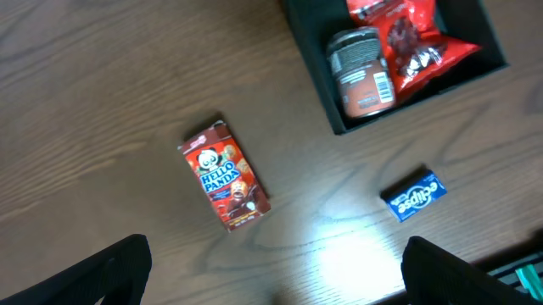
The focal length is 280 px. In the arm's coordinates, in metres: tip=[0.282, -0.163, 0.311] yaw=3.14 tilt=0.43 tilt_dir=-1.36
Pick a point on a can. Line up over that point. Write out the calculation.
Can: at (357, 60)
Spot straight below the gripper: (292, 167)
Offset right in the image: about 0.079 m
Offset up in the image: about 0.136 m
Image right, in the arm's axes = (cos(yaw), sin(yaw)) = (cos(3.14), sin(3.14)) = (-1.000, 0.002)
Image up, in the arm's axes = (-sin(yaw), cos(yaw)) = (-0.002, -1.000)
Move = offset right * image right + offset up * image up = 0.079 * (-1.000, 0.002) + 0.136 * (-0.002, -1.000) = (-0.079, -0.136) m
New position = tip + move = (0.282, -0.163) + (-0.079, -0.136) = (0.203, -0.299) m
Length of the move = sqrt((-0.079)^2 + (-0.136)^2) = 0.157 m
Lined up before moving (within 0.02 m)? 0.157 >= 0.02, so no
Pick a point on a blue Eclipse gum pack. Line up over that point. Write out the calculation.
Blue Eclipse gum pack: at (417, 194)
Spot straight below the gripper: (292, 167)
Offset right in the image: about 0.174 m
Offset up in the image: about -0.033 m
Image right, in the arm's axes = (cos(yaw), sin(yaw)) = (cos(3.14), sin(3.14)) = (-1.000, 0.002)
Image up, in the arm's axes = (-sin(yaw), cos(yaw)) = (-0.002, -1.000)
Move = offset right * image right + offset up * image up = 0.174 * (-1.000, 0.002) + (-0.033) * (-0.002, -1.000) = (-0.174, 0.033) m
New position = tip + move = (0.282, -0.163) + (-0.174, 0.033) = (0.108, -0.130) m
Length of the move = sqrt((-0.174)^2 + 0.033^2) = 0.177 m
Lined up before moving (within 0.02 m)? 0.177 >= 0.02, so no
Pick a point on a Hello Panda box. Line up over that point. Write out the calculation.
Hello Panda box: at (212, 152)
Spot straight below the gripper: (292, 167)
Offset right in the image: about -0.110 m
Offset up in the image: about 0.023 m
Image right, in the arm's axes = (cos(yaw), sin(yaw)) = (cos(3.14), sin(3.14)) = (-1.000, 0.002)
Image up, in the arm's axes = (-sin(yaw), cos(yaw)) = (-0.002, -1.000)
Move = offset right * image right + offset up * image up = -0.110 * (-1.000, 0.002) + 0.023 * (-0.002, -1.000) = (0.110, -0.023) m
New position = tip + move = (0.282, -0.163) + (0.110, -0.023) = (0.392, -0.186) m
Length of the move = sqrt(0.110^2 + (-0.023)^2) = 0.112 m
Lined up before moving (within 0.02 m)? 0.112 >= 0.02, so no
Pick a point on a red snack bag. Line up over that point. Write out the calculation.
Red snack bag: at (422, 53)
Spot straight below the gripper: (292, 167)
Offset right in the image: about 0.162 m
Offset up in the image: about 0.149 m
Image right, in the arm's axes = (cos(yaw), sin(yaw)) = (cos(3.14), sin(3.14)) = (-1.000, 0.002)
Image up, in the arm's axes = (-sin(yaw), cos(yaw)) = (-0.002, -1.000)
Move = offset right * image right + offset up * image up = 0.162 * (-1.000, 0.002) + 0.149 * (-0.002, -1.000) = (-0.162, -0.149) m
New position = tip + move = (0.282, -0.163) + (-0.162, -0.149) = (0.120, -0.312) m
Length of the move = sqrt((-0.162)^2 + (-0.149)^2) = 0.220 m
Lined up before moving (within 0.02 m)? 0.220 >= 0.02, so no
